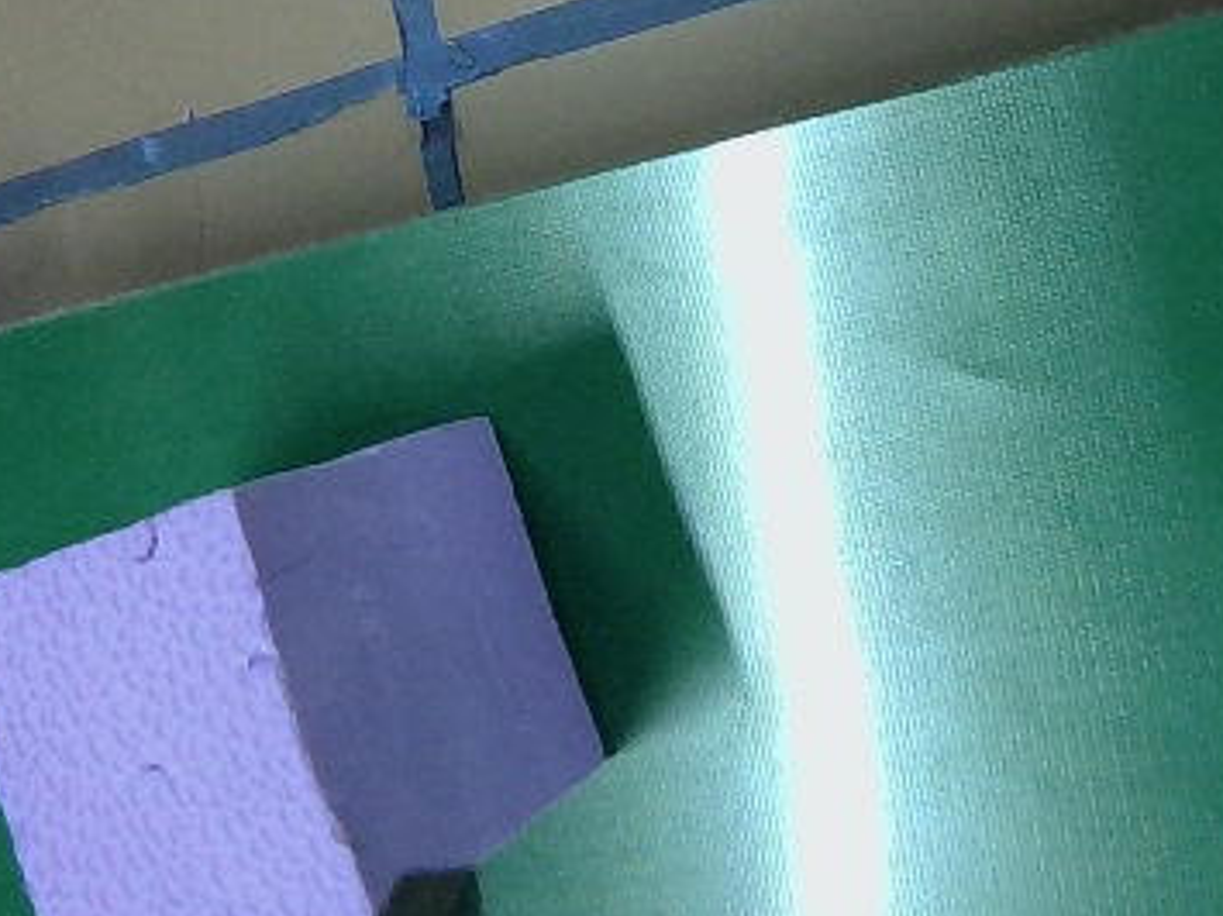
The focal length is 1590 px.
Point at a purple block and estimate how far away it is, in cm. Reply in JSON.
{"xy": [249, 704], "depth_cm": 21.3}
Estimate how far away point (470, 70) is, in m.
0.33
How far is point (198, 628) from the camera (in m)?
0.21
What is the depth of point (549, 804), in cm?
24.1
